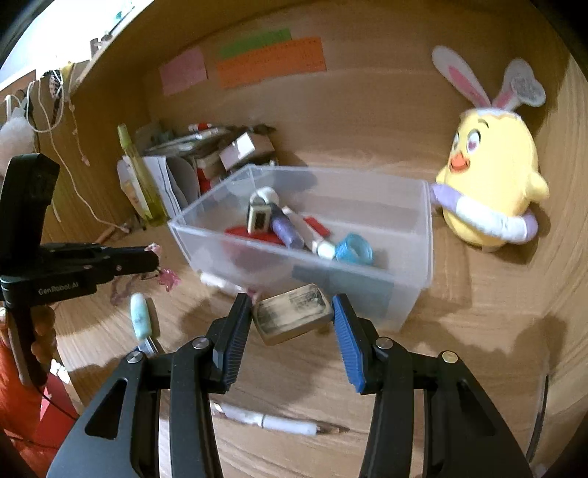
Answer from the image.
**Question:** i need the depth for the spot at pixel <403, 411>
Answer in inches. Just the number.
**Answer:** 1.7

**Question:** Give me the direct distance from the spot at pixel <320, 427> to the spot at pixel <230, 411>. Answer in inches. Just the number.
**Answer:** 2.6

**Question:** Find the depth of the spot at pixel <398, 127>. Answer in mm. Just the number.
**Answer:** 294

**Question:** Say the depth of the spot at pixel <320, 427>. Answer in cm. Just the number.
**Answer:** 12.4

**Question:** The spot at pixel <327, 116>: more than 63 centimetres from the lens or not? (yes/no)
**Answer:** No

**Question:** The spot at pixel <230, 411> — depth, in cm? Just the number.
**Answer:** 13.3

